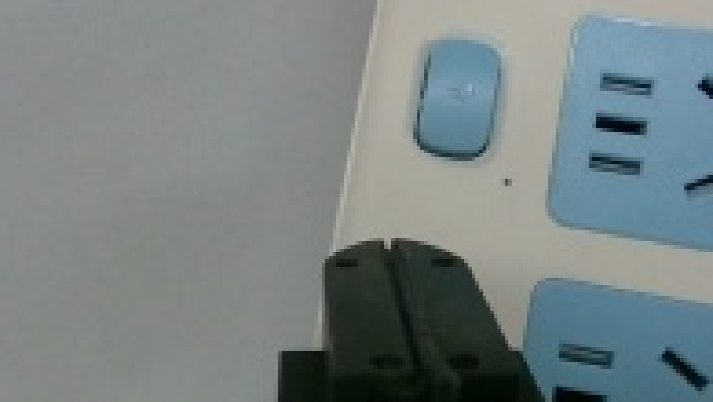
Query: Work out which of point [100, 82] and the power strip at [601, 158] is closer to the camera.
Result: The power strip at [601, 158].
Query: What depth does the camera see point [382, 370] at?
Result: Around 77 mm.
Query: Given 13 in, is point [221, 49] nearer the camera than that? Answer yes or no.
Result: Yes.
